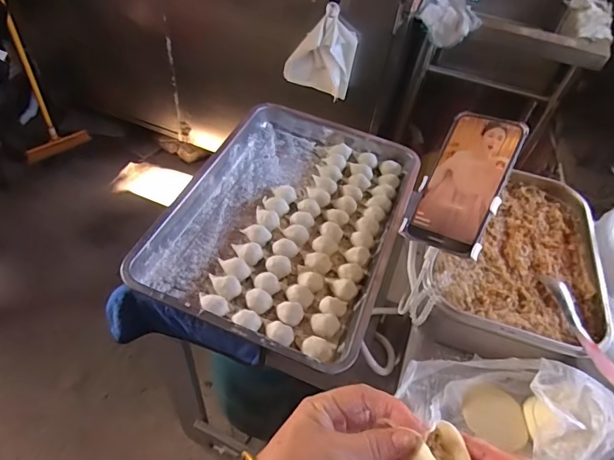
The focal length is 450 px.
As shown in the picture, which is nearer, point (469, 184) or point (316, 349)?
point (469, 184)

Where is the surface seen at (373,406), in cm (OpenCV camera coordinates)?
(4.6, 12.2, 31.5)

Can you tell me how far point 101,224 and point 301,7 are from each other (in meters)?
1.045

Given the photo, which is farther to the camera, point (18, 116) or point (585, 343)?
point (18, 116)

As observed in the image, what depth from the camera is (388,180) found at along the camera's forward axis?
834mm

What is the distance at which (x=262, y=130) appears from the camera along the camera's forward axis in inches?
36.05

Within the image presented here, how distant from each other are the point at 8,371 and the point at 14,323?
16.1 centimetres

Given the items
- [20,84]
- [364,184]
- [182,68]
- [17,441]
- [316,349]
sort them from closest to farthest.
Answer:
[316,349], [364,184], [17,441], [182,68], [20,84]

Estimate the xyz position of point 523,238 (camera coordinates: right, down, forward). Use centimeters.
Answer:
(30.8, 1.2, 66.2)

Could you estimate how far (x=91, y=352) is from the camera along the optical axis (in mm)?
1334

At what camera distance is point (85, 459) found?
1.118 meters

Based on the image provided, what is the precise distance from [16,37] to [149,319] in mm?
1607

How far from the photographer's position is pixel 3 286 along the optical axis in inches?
55.34

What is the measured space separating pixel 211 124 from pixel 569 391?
150.7cm

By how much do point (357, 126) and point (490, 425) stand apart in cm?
109.8

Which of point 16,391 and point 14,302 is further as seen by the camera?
point 14,302

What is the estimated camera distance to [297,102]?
5.272ft

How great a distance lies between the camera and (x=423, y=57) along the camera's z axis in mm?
1493

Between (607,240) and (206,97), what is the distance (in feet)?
4.529

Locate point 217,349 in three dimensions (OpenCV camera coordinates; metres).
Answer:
(-0.132, 0.176, 0.655)

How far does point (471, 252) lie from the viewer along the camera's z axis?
0.479 m

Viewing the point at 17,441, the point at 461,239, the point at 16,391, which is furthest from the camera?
the point at 16,391

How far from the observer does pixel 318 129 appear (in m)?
0.907
